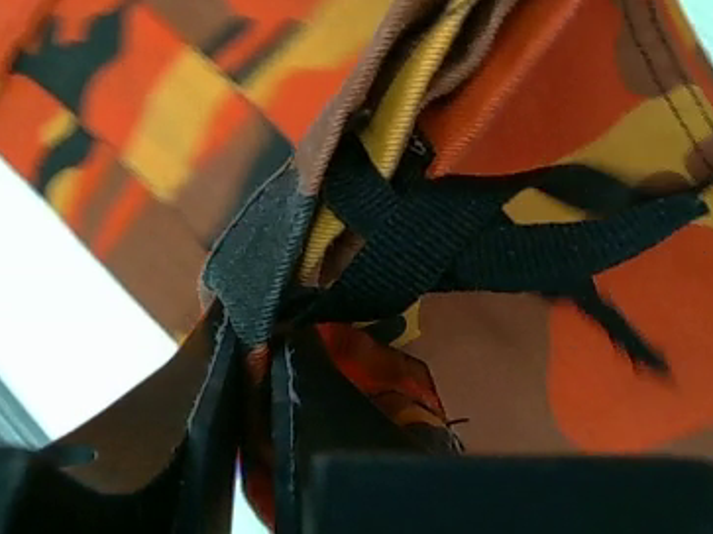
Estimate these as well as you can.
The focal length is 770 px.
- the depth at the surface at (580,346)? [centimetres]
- That's 28.3 cm.
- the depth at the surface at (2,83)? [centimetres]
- That's 36.7 cm.
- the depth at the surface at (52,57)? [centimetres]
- That's 35.7 cm.
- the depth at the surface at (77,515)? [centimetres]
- That's 4.5 cm.
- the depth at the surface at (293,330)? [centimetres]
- That's 12.5 cm.
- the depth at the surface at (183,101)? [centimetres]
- That's 33.8 cm.
